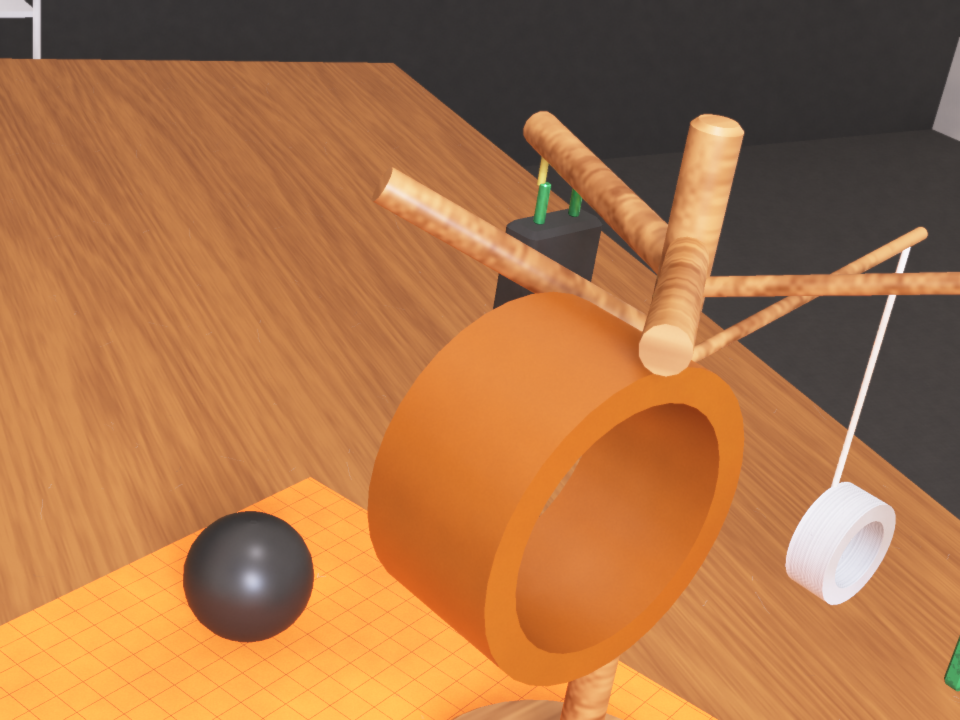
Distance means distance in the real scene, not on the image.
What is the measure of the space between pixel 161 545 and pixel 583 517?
315 millimetres

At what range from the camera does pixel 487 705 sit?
59.2cm

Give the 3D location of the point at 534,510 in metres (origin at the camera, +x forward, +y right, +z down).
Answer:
(0.346, 0.013, 0.037)

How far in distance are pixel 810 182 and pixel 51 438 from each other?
10.062 ft

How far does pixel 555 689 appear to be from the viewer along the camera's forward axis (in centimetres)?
62.8

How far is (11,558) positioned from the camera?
656 mm

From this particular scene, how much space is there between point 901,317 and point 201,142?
2028mm

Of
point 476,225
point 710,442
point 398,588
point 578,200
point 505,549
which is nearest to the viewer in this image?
point 505,549

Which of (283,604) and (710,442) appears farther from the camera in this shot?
(283,604)

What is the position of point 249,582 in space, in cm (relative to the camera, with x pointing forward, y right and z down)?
(59.4, -9.6, 9.3)

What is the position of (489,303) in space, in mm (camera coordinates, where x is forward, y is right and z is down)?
(981, 7, -39)

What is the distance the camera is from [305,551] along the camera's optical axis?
24.29 inches

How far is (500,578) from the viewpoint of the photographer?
0.349 metres

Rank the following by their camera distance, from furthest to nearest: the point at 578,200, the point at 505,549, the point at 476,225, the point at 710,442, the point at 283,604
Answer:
the point at 283,604, the point at 578,200, the point at 476,225, the point at 710,442, the point at 505,549

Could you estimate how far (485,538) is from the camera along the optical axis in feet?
1.132

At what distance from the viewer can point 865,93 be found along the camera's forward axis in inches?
155.85

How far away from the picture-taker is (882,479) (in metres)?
0.840

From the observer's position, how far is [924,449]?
7.856ft

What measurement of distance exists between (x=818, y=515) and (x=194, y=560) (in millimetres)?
261

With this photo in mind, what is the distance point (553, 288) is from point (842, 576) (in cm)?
23.7

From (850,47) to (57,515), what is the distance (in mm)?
3491

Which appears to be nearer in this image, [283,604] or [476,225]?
[476,225]

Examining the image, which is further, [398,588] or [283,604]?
[398,588]
